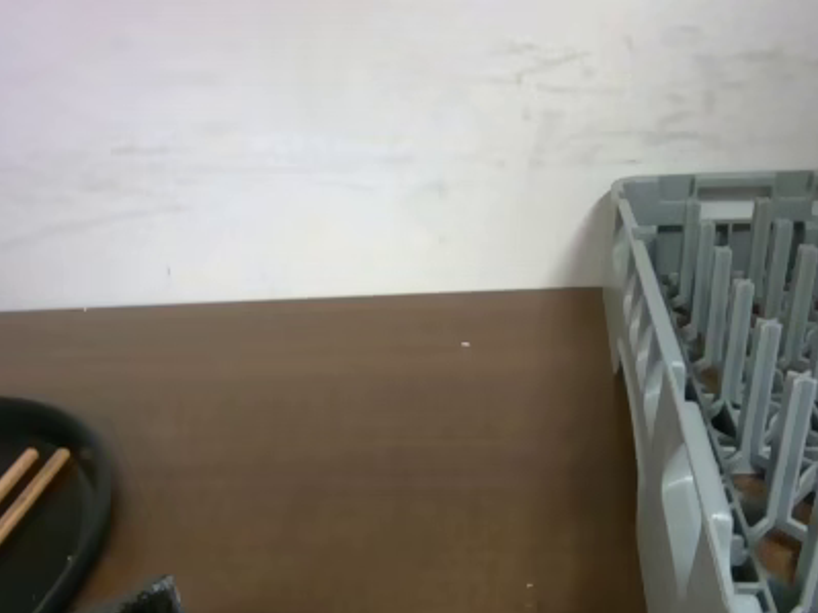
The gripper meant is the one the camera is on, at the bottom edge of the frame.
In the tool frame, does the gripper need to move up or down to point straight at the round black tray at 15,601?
Down.
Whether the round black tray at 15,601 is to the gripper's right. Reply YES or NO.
NO.
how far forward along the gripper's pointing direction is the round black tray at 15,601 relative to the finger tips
17.0 cm.
